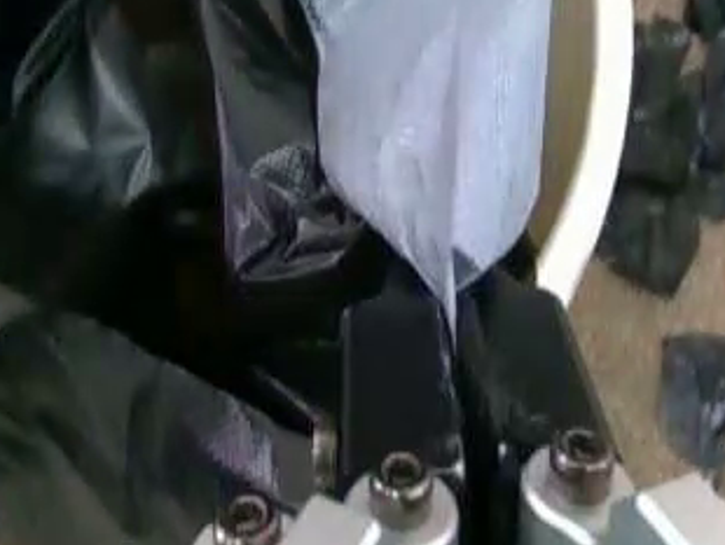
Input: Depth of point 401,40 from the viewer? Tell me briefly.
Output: Roughly 0.126 meters.
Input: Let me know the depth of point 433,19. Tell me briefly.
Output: It's roughly 0.127 meters from the lens.
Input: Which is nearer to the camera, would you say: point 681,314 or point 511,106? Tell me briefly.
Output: Point 511,106 is closer.
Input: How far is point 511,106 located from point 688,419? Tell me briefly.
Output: The distance is about 0.354 meters.
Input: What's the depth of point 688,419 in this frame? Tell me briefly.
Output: Roughly 0.433 meters from the viewpoint.
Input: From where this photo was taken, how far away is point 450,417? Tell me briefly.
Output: Point 450,417 sits about 0.102 meters away.
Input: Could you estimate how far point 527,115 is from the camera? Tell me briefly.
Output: 0.130 meters or so.
